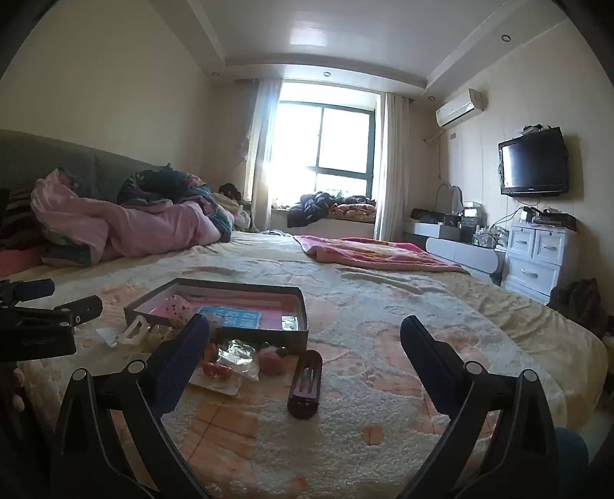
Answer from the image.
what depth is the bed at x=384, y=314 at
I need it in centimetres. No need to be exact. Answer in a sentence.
That's 48 cm.
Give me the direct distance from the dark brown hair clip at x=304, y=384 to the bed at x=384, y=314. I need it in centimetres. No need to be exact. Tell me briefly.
Around 31 cm, point to point.
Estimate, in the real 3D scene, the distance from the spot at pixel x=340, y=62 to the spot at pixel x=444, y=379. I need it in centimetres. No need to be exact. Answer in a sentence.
It comes to 331 cm.
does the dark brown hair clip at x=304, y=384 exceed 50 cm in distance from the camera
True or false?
false
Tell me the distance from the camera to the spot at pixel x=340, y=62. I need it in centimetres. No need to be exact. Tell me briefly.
Looks like 225 cm.
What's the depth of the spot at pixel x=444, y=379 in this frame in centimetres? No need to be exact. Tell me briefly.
Approximately 6 cm.
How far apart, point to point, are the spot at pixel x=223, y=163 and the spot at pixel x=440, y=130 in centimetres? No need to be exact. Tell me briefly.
Around 307 cm, point to point.
